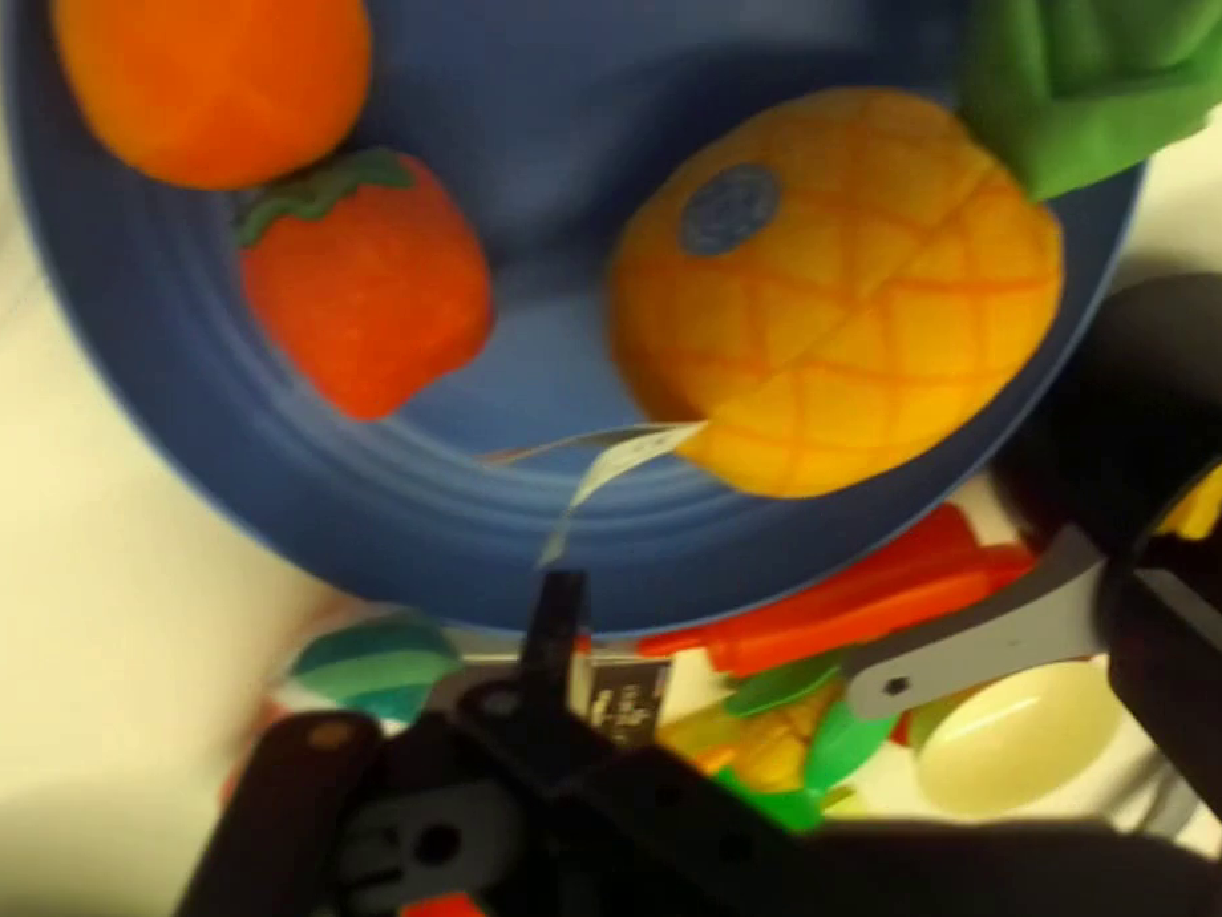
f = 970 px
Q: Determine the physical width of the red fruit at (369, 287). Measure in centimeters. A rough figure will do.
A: 5 cm
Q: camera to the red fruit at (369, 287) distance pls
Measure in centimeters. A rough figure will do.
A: The red fruit at (369, 287) sits about 20 cm away.
